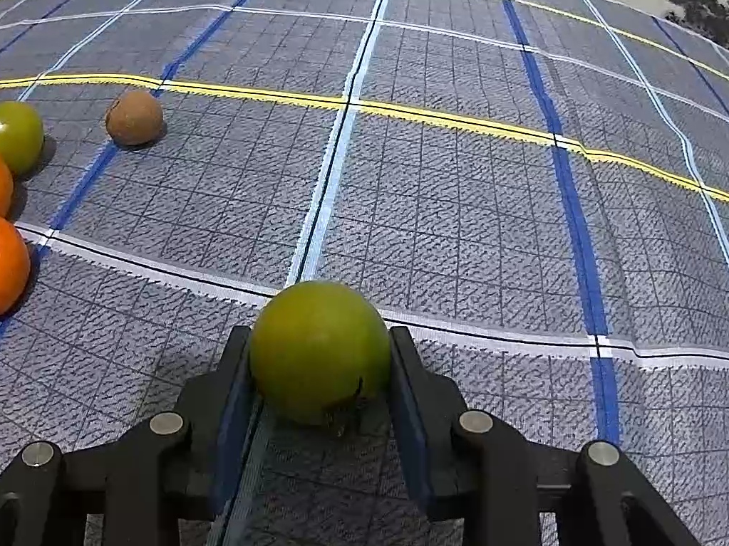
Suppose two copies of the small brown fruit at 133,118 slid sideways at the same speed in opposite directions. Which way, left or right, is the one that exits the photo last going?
Right.
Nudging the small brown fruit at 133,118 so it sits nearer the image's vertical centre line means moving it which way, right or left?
Right.
